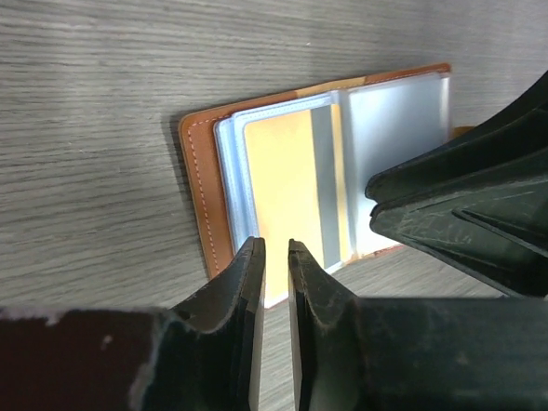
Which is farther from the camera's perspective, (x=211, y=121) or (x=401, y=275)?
(x=401, y=275)

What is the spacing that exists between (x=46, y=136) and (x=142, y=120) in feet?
0.103

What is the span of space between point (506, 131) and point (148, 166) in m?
0.159

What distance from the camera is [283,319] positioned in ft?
0.651

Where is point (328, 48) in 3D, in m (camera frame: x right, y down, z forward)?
(0.027, -0.076, 0.176)

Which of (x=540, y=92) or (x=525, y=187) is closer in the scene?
(x=525, y=187)

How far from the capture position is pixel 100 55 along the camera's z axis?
0.122 meters

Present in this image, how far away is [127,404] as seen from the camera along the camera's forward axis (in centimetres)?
2.9

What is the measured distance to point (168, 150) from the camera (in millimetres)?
143

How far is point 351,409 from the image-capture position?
0.037m

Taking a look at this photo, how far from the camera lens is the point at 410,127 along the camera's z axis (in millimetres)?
202

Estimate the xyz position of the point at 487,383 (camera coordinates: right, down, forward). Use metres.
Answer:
(0.018, 0.015, 0.029)

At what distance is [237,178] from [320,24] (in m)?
0.085

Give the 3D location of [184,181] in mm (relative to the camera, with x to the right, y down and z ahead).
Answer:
(-36, -10, 149)

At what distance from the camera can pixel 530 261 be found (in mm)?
157

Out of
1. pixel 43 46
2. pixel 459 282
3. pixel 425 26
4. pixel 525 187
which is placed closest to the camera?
pixel 43 46

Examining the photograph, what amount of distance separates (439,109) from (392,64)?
4.1 cm

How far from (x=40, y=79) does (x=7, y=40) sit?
0.041 ft

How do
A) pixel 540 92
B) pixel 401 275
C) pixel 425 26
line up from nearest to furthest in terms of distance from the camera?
pixel 540 92 < pixel 425 26 < pixel 401 275

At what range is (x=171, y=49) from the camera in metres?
0.135

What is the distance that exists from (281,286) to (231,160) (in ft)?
0.229

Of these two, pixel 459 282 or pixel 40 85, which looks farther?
pixel 459 282

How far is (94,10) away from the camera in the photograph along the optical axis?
0.390 ft
